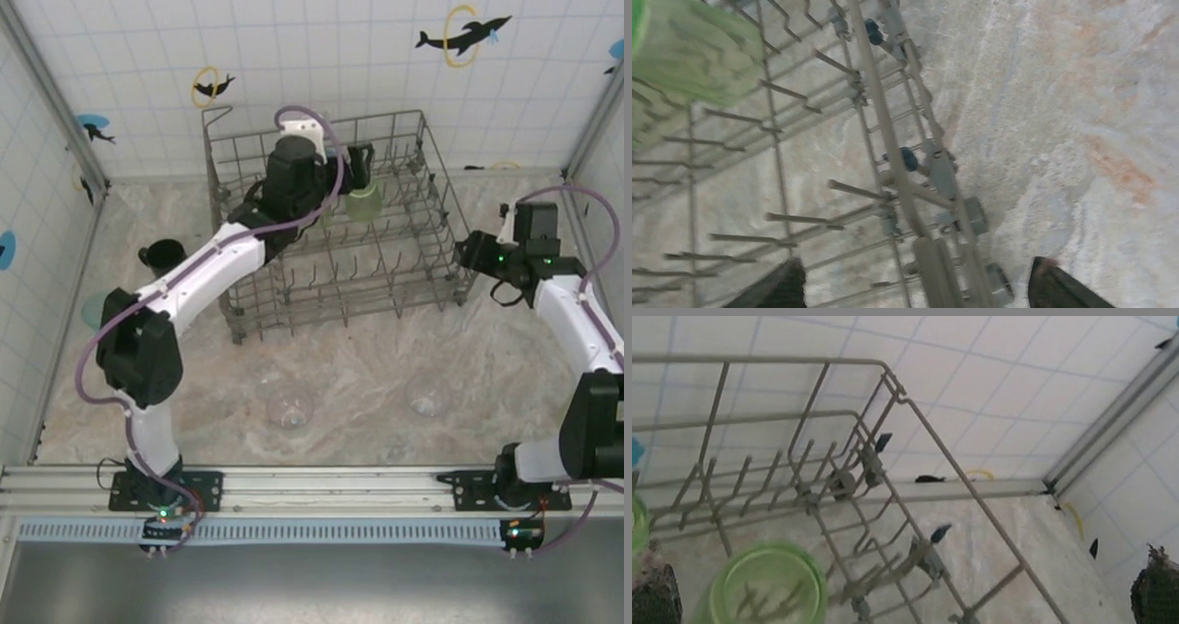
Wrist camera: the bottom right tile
Tell me the up/down offset of the green tumbler at (760, 618) relative to the end effector's line of sight in the wrist image. Round it.
=> Jog 0.14 m down.
Estimate the left/right move needed to align the gripper with the green tumbler at (760, 618). Round it.
=> Estimate: 0.08 m left.
What's the range from the camera to the green tumbler at (760, 618)? Round it.
=> It's roughly 0.26 m from the lens.
